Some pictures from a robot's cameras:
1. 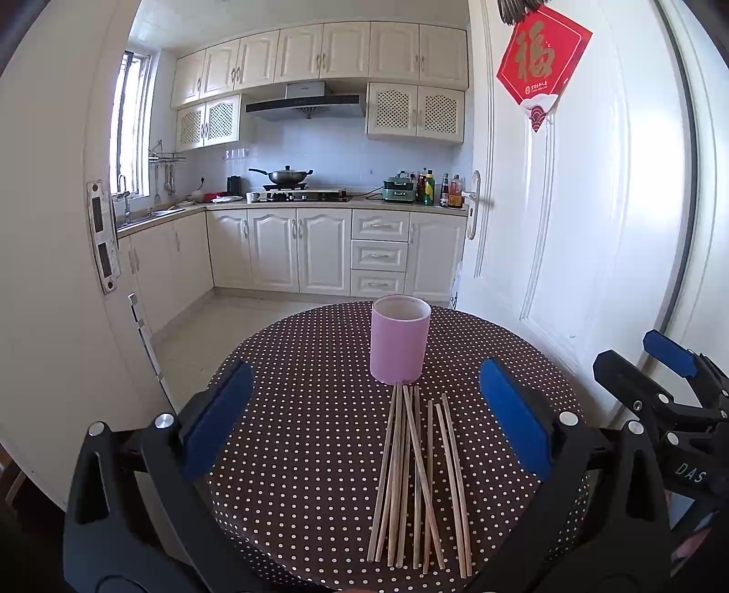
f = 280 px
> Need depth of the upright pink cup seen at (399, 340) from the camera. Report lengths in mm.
approximately 346 mm
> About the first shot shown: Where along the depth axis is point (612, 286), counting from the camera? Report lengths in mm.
approximately 347 mm
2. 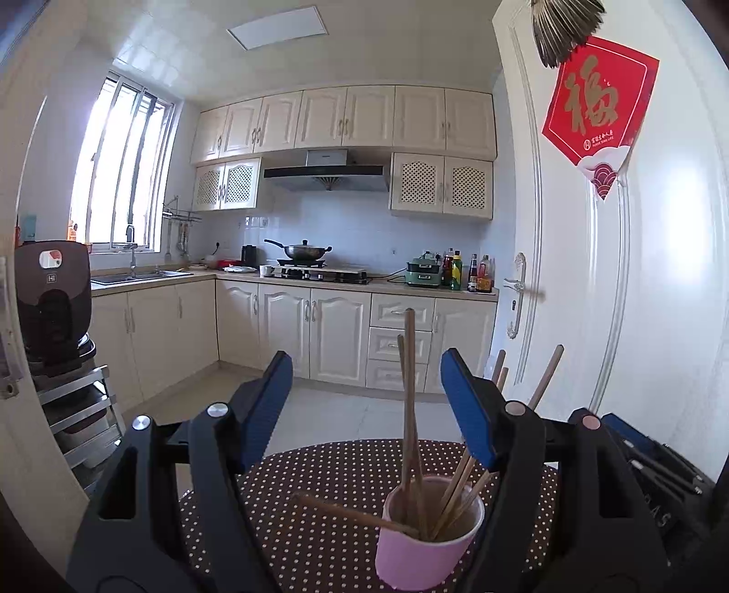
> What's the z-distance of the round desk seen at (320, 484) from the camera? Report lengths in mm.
approximately 294 mm
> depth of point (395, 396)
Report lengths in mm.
approximately 1794 mm
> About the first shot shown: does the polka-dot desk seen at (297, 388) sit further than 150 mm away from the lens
yes
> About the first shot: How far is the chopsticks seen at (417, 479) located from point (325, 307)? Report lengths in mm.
approximately 433 mm
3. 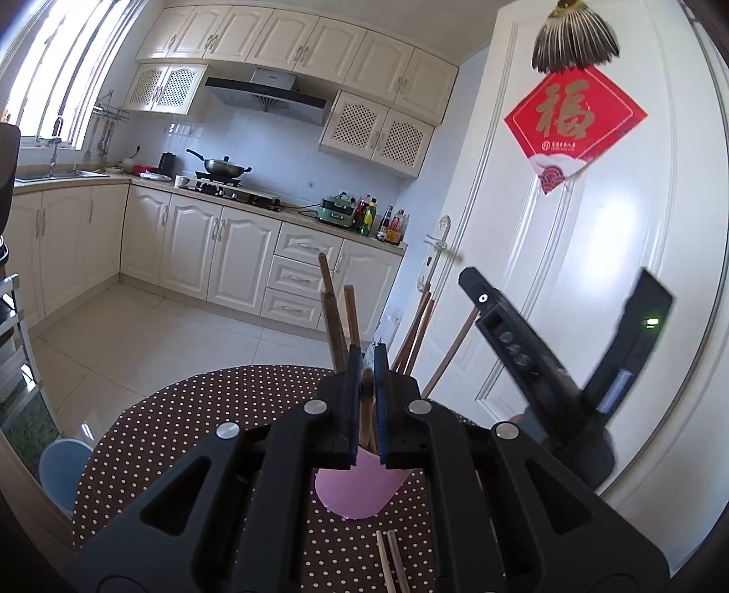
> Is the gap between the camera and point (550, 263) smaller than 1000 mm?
yes
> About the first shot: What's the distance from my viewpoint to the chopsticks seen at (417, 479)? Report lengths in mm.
approximately 224 mm
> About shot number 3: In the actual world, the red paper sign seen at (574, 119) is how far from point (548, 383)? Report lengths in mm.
approximately 631 mm
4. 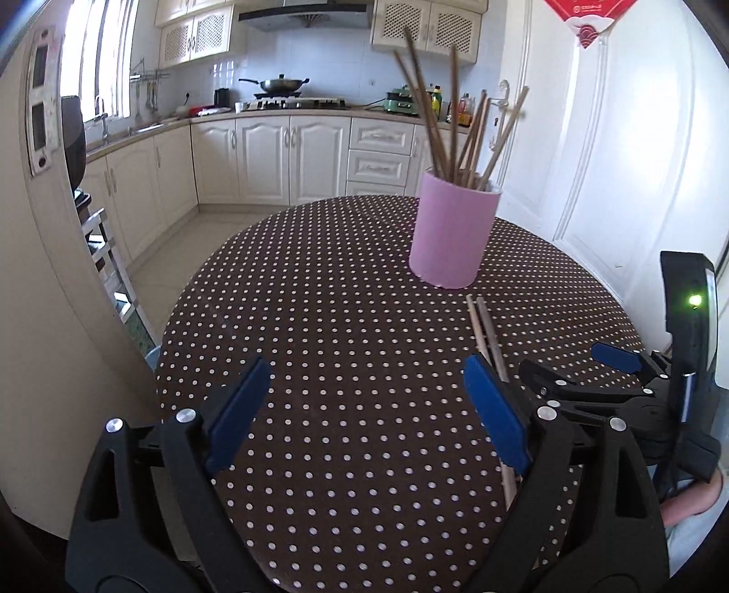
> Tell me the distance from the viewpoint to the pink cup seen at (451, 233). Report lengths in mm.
approximately 254 mm
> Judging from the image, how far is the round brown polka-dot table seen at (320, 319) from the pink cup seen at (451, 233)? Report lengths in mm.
approximately 143 mm
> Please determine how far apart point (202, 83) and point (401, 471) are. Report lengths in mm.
approximately 2820 mm
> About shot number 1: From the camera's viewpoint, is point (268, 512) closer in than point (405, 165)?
yes
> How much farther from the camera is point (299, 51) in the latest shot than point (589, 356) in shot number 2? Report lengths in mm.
1176 mm
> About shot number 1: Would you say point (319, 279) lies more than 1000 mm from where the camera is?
yes
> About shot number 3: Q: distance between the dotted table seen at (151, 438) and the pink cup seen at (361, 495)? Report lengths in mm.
approximately 215 mm
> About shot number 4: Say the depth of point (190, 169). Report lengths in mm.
approximately 1655 mm
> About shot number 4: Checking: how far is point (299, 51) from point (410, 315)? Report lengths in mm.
approximately 2323 mm
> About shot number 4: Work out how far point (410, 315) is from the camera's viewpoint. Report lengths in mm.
approximately 250 mm
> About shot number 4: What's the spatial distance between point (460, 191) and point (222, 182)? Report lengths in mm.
approximately 2048 mm
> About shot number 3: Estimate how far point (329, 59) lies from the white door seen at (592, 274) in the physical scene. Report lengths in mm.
approximately 1940 mm
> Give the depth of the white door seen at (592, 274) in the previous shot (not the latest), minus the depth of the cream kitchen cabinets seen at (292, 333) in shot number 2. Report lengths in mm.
-1460 mm
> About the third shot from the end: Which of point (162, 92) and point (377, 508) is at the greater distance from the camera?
point (162, 92)
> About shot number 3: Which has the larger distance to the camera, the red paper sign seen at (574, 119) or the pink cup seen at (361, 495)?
the red paper sign
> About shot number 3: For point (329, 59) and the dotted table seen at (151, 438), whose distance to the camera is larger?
point (329, 59)
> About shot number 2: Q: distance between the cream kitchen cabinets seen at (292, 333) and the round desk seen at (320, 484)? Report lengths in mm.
approximately 1620 mm
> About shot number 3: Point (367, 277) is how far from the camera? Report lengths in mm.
approximately 1816 mm
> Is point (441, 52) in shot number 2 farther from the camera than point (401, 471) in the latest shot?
yes
